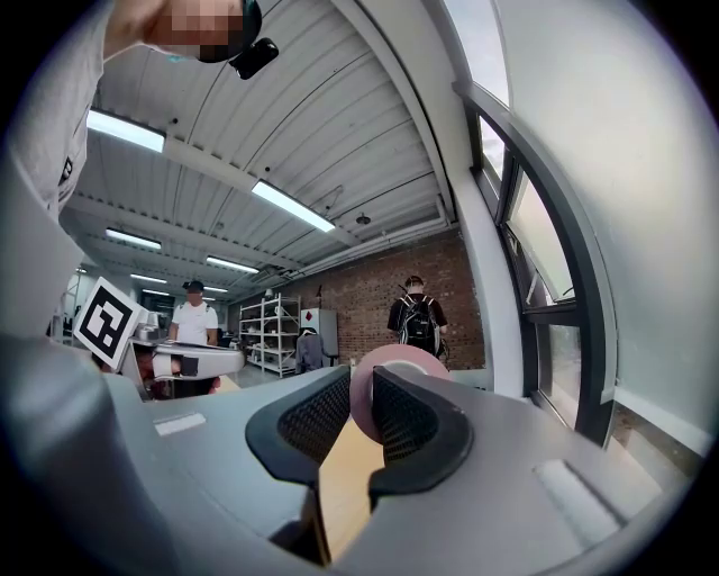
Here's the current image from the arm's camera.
Q: Of the two, the surface at (276, 296) and the surface at (493, 285), which is closest to the camera?
A: The surface at (493, 285).
Q: Of the two, the surface at (271, 294) and the surface at (342, 192), which is closest to the camera?
A: The surface at (342, 192).
Q: Of the two, the surface at (433, 161) and the surface at (367, 180), which is closest to the camera?
A: The surface at (433, 161).
Q: How far is the surface at (356, 324) from where the picture was taken?
A: 3.27 metres.
Q: Judging from the image, how far is the surface at (276, 296) from the surface at (342, 192)?
A: 3.27 metres.
